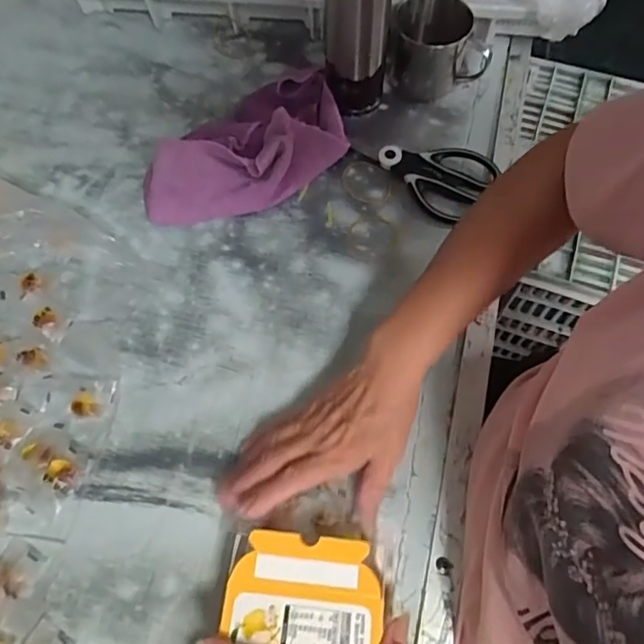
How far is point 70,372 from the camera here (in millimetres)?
478

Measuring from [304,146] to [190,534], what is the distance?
0.370m

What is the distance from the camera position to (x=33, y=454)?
0.441 meters

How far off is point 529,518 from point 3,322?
0.464 meters

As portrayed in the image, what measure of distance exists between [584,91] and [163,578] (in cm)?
97.0

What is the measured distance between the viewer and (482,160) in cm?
54.0

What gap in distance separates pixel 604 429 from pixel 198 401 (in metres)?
0.315

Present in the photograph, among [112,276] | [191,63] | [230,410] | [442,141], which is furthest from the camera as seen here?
[191,63]

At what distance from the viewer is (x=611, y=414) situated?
0.262 metres

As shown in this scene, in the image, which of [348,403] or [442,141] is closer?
[348,403]

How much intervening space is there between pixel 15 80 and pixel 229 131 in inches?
11.89

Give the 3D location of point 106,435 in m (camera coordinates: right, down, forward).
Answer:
(-0.180, 0.093, 0.456)

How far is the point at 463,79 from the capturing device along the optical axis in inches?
22.87

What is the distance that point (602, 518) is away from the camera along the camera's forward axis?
262 millimetres

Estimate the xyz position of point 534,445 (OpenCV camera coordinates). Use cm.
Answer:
(12.5, 7.2, 32.0)

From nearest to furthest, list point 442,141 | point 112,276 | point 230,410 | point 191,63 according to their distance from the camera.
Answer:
point 230,410 < point 112,276 < point 442,141 < point 191,63

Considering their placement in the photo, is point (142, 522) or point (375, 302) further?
point (375, 302)

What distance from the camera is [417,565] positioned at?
0.413m

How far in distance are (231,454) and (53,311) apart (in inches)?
8.33

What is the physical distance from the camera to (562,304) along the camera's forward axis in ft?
2.629

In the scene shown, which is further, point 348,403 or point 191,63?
point 191,63

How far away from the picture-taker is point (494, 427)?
1.369 ft

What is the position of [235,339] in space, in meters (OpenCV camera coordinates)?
(-0.079, 0.015, 0.486)
